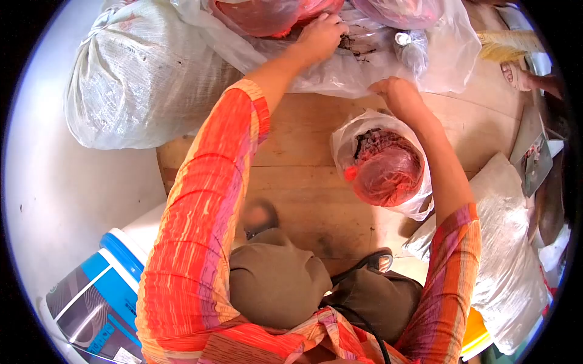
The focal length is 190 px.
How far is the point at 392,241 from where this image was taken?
0.520m

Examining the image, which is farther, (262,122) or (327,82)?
(327,82)

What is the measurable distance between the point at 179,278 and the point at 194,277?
0.042 feet

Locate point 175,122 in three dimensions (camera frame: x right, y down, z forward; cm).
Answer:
(-19.6, -10.2, 26.0)

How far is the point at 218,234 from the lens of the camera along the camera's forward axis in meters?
0.155

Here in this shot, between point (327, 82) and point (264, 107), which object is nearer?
point (264, 107)

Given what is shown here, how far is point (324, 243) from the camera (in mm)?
566

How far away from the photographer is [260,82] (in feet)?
0.848

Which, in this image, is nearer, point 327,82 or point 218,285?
point 218,285

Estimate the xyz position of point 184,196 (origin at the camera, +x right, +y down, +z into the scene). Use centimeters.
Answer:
(-9.9, 1.3, 15.2)

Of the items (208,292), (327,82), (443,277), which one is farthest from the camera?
(327,82)

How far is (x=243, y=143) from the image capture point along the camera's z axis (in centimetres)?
19.9

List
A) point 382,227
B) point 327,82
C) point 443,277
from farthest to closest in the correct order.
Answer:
point 382,227 → point 327,82 → point 443,277

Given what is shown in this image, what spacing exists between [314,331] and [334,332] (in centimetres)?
2.6

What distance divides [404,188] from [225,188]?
0.275m

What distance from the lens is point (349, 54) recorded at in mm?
340

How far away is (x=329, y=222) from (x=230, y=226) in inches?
16.14

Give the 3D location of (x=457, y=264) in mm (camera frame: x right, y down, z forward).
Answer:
(220, 108, 152)

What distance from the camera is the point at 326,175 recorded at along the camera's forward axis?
0.495 meters

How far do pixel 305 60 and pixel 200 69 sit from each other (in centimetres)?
17.9

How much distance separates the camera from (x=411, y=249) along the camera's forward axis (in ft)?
1.465

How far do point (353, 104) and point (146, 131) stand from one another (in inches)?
17.24

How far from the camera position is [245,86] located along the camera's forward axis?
20.0cm
